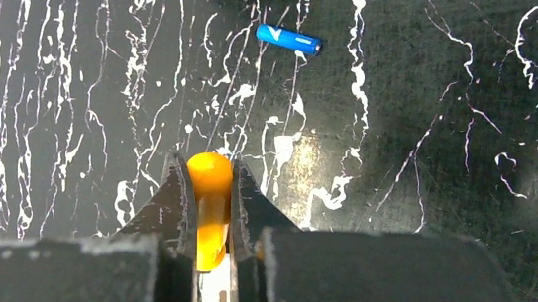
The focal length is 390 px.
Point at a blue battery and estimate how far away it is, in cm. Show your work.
Location: (290, 40)
Endpoints: (256, 30), (321, 48)
Span in pixels = sqrt((321 - 256)^2 + (48 - 30)^2) = 67 px
Physical span ≈ 4.5 cm
Depth = focal length * physical span / span in pixels = 390 * 4.5 / 67 = 26.2 cm
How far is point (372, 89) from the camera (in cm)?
22.3
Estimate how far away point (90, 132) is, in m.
0.362
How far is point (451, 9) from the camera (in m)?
0.202
